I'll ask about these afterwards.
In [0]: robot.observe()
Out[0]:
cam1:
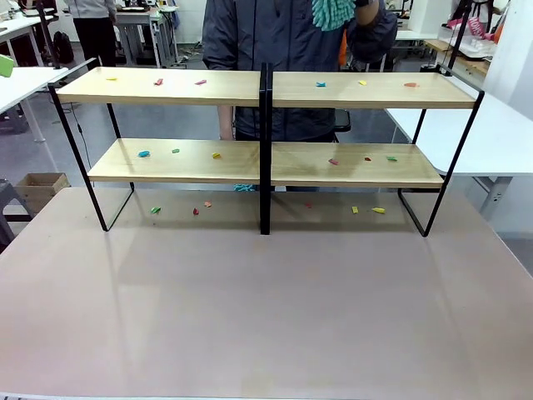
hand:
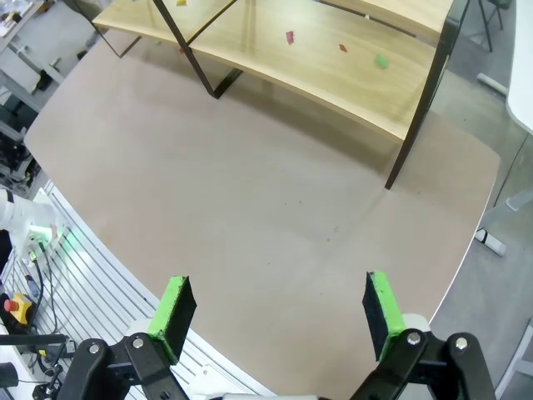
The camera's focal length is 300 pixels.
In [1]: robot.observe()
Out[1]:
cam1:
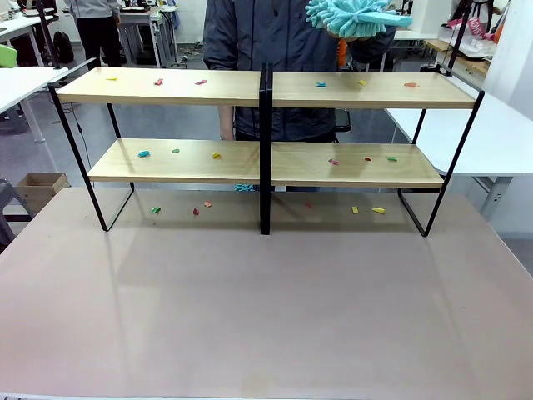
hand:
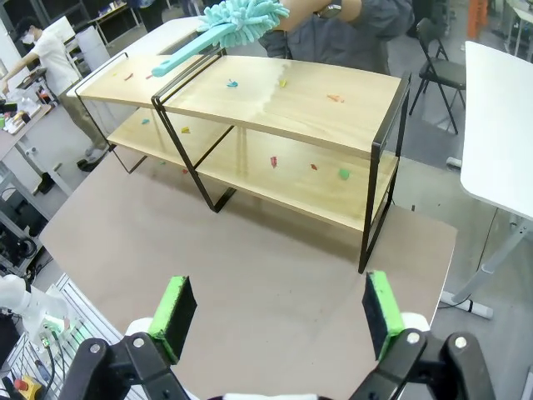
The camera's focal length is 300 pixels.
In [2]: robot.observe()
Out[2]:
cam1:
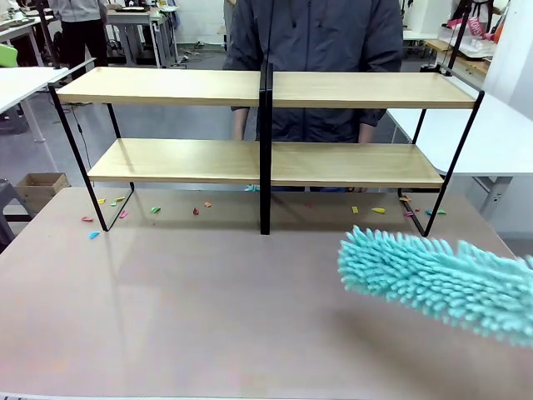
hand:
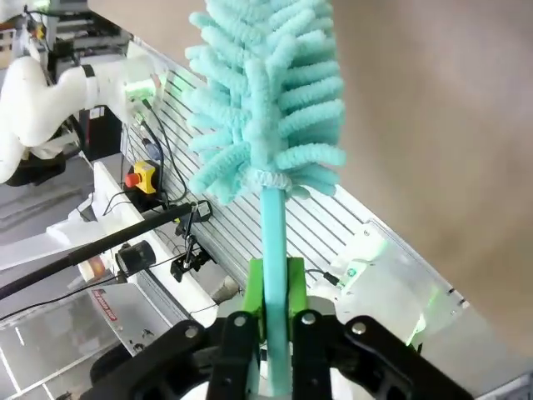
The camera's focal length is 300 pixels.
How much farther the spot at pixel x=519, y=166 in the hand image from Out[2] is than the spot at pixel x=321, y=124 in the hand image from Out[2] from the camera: 9.1 cm.
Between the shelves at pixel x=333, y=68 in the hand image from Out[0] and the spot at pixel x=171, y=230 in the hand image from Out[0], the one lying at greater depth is the spot at pixel x=171, y=230 in the hand image from Out[0].
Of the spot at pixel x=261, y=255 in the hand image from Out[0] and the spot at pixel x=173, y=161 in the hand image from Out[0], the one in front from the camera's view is the spot at pixel x=261, y=255 in the hand image from Out[0].
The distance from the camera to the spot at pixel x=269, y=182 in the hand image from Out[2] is 10.8 cm.
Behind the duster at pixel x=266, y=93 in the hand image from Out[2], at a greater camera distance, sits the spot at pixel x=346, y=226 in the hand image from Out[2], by 41.6 cm.
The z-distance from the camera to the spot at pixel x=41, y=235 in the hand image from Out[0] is 73.6 cm.
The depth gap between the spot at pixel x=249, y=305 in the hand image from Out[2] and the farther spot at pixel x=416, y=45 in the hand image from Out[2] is 11.7 cm.
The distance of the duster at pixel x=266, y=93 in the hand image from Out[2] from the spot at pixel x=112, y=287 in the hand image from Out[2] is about 110.5 cm.
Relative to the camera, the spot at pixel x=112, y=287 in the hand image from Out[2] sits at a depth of 98.2 cm.
